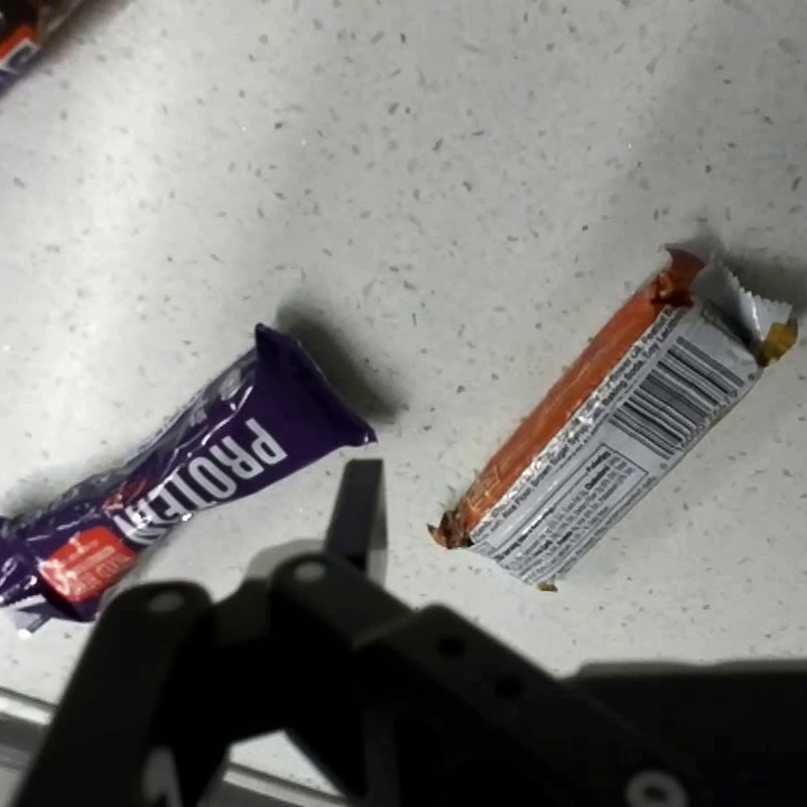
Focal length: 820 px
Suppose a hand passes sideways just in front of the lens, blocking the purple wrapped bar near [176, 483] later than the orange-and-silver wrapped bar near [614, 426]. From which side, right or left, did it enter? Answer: Right.
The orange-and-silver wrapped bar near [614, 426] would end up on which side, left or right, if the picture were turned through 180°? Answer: Left.
